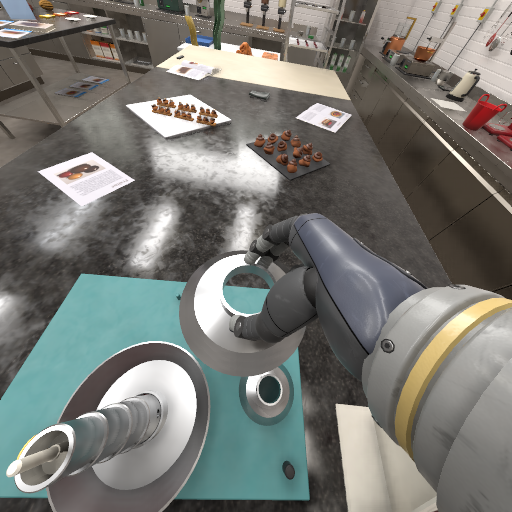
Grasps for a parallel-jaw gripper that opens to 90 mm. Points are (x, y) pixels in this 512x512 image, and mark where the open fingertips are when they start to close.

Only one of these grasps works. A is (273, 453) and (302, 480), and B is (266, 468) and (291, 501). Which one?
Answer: A

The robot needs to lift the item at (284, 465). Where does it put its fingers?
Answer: [[279, 479], [294, 457]]

